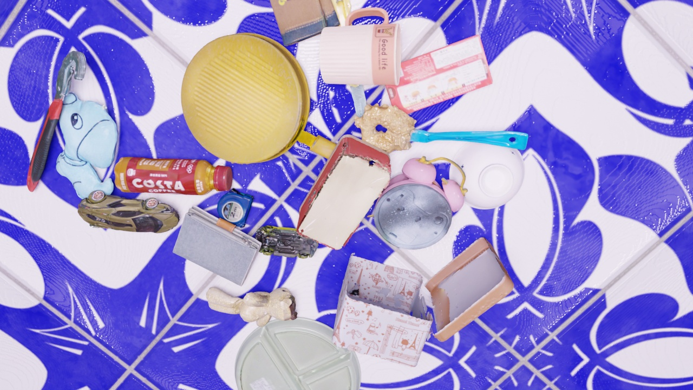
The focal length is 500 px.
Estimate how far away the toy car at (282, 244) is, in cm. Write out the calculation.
Edges: (254, 237), (318, 243)
True size ≈ 10.5 cm
Size in the image = √((318 - 254)² + (243 - 237)²) = 64 px
Depth = focal length · true size / size in the image = 500 · 10.5 / 64 = 82.0 cm
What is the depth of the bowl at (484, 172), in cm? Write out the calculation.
Edges: (453, 160), (523, 160)
True size ≈ 10.7 cm
Size in the image = 523 - 453 = 70 px
Depth = focal length · true size / size in the image = 500 · 10.7 / 70 = 76.4 cm
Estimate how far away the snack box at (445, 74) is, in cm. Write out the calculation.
Edges: (388, 94), (486, 58)
True size ≈ 15.7 cm
Size in the image = √((486 - 388)² + (94 - 58)²) = 104 px
Depth = focal length · true size / size in the image = 500 · 15.7 / 104 = 75.5 cm
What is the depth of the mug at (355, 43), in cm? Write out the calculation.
Edges: (319, 47), (401, 47)
True size ≈ 11.6 cm
Size in the image = 401 - 319 = 82 px
Depth = focal length · true size / size in the image = 500 · 11.6 / 82 = 70.7 cm
